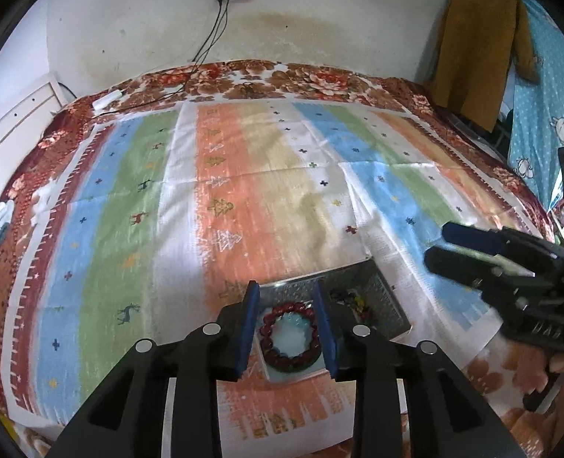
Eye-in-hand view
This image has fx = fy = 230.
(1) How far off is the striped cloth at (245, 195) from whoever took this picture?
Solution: Approximately 14.8 in
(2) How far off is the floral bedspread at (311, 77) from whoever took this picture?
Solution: Approximately 33.4 in
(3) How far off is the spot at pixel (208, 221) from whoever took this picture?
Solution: Approximately 13.1 in
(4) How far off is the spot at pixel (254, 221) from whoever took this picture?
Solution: Approximately 13.5 in
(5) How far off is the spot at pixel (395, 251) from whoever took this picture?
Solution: Approximately 12.6 in
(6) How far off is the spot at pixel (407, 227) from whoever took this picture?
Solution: Approximately 14.5 in
